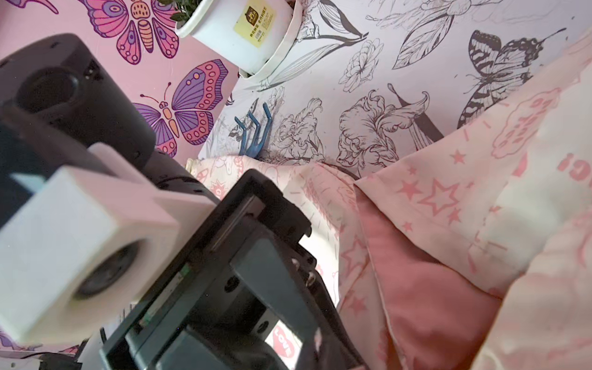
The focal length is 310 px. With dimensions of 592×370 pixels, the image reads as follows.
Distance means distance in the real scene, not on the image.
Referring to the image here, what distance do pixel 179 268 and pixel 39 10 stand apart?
641mm

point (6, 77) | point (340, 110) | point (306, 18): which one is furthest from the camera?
point (306, 18)

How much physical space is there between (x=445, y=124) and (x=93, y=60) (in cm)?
23.6

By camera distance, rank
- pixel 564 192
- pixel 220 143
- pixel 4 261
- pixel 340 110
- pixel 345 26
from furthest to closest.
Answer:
pixel 220 143, pixel 345 26, pixel 340 110, pixel 564 192, pixel 4 261

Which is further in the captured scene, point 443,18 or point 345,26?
point 345,26

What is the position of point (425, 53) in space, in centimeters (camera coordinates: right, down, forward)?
(12.5, -11.8, 29.2)

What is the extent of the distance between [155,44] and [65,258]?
68.1 centimetres

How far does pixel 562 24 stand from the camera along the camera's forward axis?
0.204m

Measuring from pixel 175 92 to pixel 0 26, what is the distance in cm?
27.5

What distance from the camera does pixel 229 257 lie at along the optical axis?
13.5cm

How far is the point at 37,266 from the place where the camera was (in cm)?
6.7

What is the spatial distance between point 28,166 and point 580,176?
179 mm

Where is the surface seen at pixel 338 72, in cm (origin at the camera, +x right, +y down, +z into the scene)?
(5.5, -13.3, 39.4)

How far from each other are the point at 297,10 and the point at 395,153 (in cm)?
35.5

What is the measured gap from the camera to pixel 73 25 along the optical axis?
58.4 cm

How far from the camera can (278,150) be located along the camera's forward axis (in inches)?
17.31

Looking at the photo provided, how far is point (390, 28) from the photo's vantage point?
1.133 feet

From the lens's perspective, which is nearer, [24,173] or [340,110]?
[24,173]

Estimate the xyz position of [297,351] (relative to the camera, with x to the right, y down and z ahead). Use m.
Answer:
(0.002, 0.138, 0.282)

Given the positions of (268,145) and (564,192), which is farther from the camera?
(268,145)

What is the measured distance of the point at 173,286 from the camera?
139 mm

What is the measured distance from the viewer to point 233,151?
55.2 cm

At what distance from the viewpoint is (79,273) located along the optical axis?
0.240 ft
